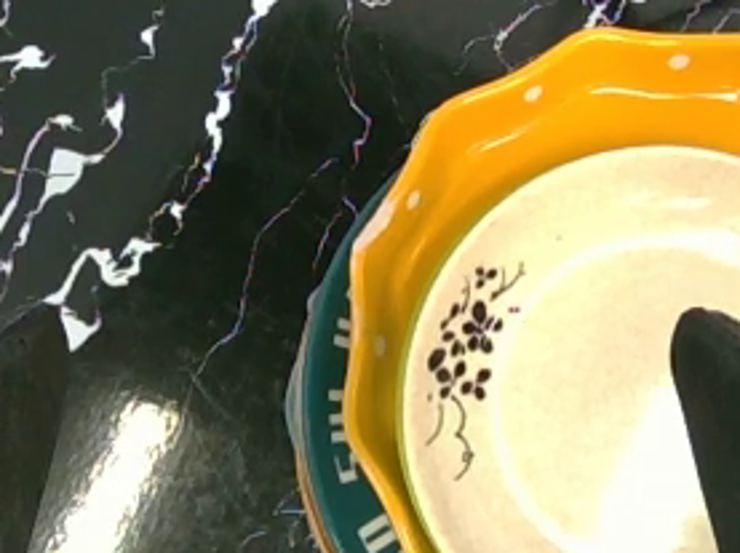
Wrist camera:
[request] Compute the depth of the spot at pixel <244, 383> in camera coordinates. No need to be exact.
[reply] Depth: 39 cm.
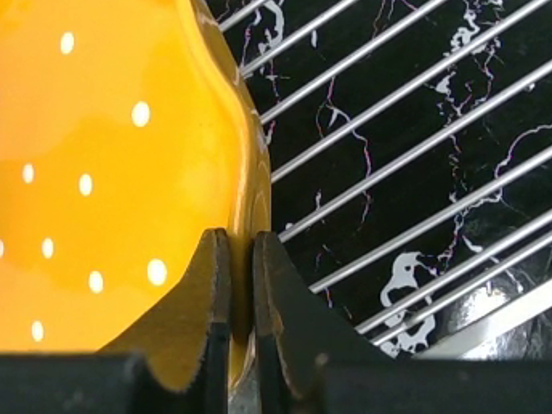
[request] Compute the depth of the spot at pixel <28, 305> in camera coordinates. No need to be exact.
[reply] Depth: 22 cm.
